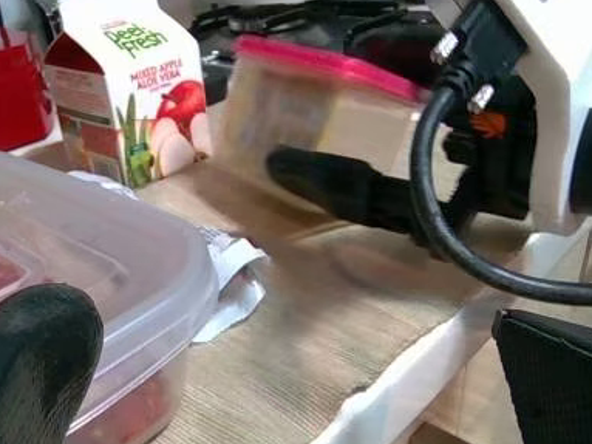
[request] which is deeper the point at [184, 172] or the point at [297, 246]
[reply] the point at [184, 172]
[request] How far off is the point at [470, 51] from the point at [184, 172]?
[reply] 0.222 meters
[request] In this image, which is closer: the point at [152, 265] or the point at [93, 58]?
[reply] the point at [152, 265]
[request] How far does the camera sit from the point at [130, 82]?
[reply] 0.344 meters
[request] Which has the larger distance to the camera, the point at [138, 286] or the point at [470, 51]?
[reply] the point at [470, 51]
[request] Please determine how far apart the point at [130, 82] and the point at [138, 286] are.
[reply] 0.204 meters
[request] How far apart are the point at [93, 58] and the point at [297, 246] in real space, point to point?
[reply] 0.154 meters
